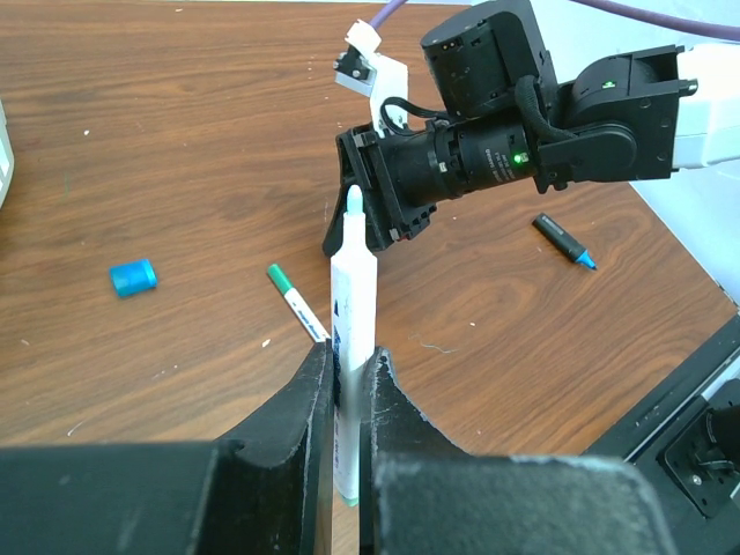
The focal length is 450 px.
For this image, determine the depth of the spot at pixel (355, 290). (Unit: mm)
123 mm.
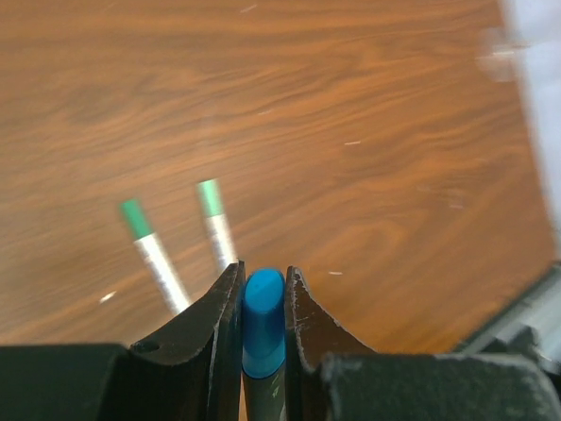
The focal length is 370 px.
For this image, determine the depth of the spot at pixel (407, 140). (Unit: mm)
436 mm.
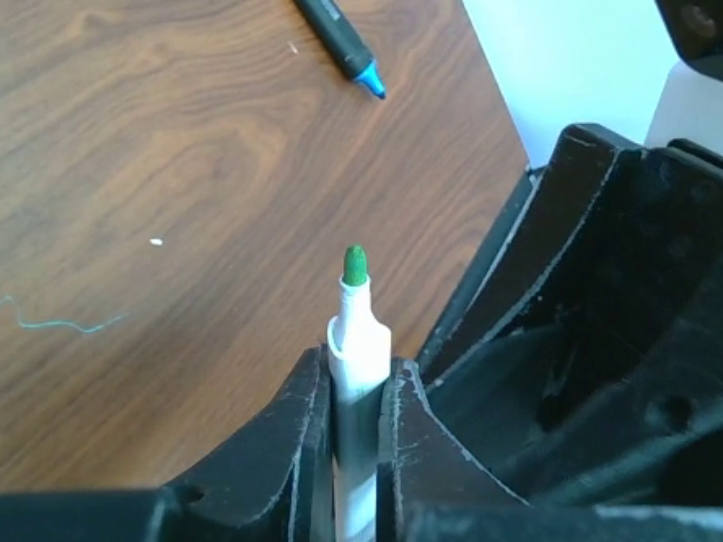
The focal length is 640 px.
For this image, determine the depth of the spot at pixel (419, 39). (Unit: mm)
510 mm.
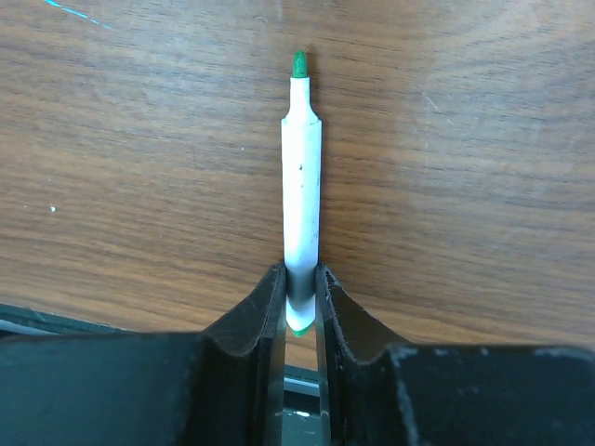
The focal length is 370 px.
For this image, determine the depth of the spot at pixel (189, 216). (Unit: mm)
145 mm.
